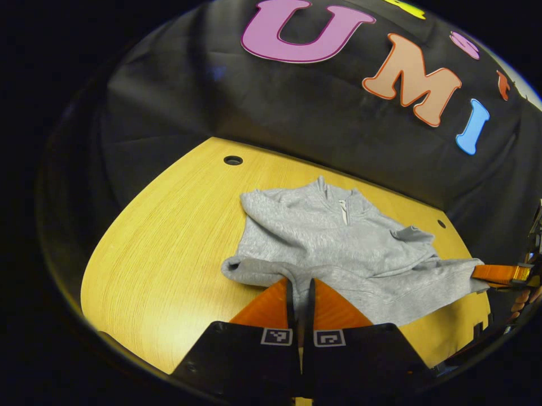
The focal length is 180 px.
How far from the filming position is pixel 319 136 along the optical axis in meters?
0.457

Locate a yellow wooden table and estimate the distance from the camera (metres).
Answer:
(169,248), 0.245 metres

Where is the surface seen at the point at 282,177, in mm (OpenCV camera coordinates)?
(28, -77, 471)

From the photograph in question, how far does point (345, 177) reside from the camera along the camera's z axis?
0.547 metres

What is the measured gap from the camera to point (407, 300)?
0.600ft

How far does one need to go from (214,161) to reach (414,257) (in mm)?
546

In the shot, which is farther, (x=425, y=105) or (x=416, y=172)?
(x=416, y=172)

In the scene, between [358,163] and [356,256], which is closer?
[356,256]

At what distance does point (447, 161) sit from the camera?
1.231 feet

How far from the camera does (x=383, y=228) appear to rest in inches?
13.75

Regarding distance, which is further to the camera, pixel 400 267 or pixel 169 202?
pixel 169 202

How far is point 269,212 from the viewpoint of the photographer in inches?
12.25

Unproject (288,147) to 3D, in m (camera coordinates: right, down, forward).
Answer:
(0.045, -0.183, 0.500)

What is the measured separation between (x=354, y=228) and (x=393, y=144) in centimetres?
32.6

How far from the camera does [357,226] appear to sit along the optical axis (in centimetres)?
34.0

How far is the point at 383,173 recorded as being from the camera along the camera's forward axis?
491 mm

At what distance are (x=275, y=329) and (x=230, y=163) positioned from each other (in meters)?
0.457

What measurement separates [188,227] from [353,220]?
324 millimetres
